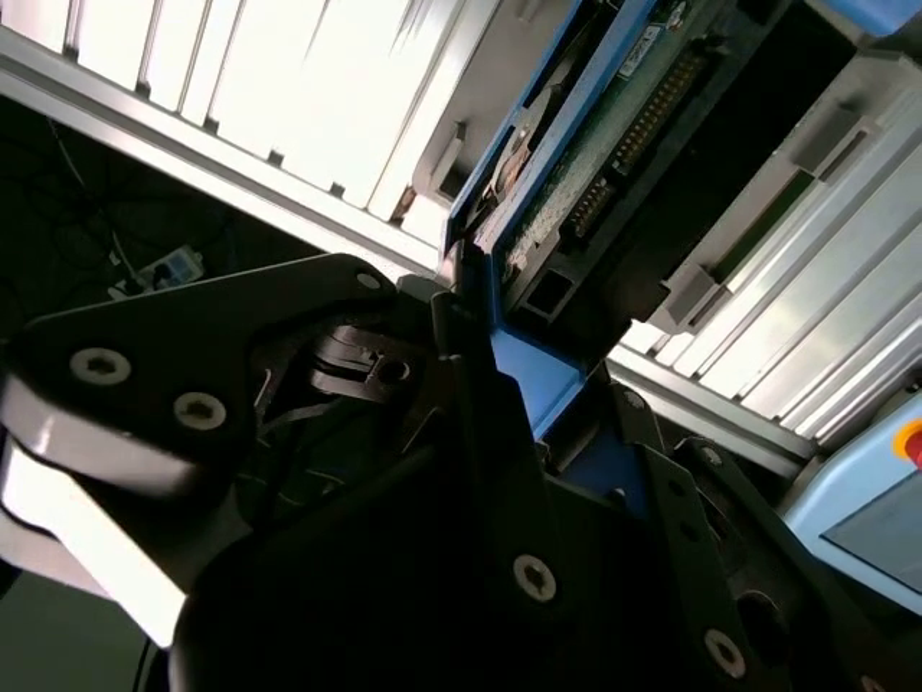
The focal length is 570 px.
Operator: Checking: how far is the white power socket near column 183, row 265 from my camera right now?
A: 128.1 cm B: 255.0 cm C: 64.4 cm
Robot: A
